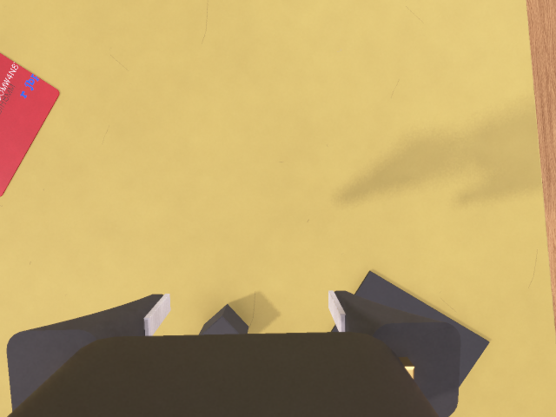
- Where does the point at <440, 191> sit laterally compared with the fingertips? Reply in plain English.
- 12.6 centimeters right, approximately.
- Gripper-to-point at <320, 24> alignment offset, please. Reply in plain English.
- I'd say 4.3 centimeters right and 15.4 centimeters up.
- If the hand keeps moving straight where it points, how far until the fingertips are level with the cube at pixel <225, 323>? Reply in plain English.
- Something like 6.5 centimeters.
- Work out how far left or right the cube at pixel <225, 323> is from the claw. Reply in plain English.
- 2.0 centimeters left, roughly.
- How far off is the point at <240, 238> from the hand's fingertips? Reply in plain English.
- I estimate 9.0 centimeters.
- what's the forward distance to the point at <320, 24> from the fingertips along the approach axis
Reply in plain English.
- Still 8.8 centimeters.
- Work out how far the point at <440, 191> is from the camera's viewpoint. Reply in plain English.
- Depth: 23.9 centimeters.
